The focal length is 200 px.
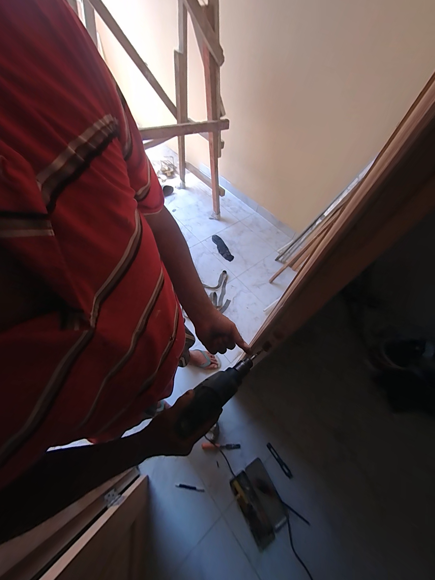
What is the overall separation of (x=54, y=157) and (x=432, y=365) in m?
2.173

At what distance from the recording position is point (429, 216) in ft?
2.279

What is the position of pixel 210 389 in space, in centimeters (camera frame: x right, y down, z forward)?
(-1.5, 20.8, 42.5)

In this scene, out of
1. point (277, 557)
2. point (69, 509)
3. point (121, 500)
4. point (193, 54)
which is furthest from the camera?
point (193, 54)

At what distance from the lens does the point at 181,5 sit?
1195mm

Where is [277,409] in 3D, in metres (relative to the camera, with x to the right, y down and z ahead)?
(0.369, 0.736, 1.256)

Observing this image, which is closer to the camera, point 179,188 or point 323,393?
point 323,393

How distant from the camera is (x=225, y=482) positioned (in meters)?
1.044

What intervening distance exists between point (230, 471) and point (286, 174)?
7.288 ft

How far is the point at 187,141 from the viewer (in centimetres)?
201.9

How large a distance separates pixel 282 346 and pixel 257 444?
0.604 meters

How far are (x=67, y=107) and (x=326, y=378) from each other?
160.3cm

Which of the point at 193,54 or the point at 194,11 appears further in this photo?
the point at 193,54

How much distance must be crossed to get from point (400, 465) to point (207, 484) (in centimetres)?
100.4

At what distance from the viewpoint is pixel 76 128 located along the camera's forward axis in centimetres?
16.5

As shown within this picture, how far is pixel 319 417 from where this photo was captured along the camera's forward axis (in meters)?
1.221

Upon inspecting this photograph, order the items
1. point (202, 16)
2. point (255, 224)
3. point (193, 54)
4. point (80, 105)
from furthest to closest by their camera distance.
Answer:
1. point (255, 224)
2. point (193, 54)
3. point (202, 16)
4. point (80, 105)

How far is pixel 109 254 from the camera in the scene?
0.204m

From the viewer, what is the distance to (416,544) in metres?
0.923

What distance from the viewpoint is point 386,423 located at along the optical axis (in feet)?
3.816

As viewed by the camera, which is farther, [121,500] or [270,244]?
[270,244]

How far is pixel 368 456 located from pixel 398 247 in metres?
1.101

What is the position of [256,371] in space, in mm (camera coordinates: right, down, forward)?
(261, 544, 1368)
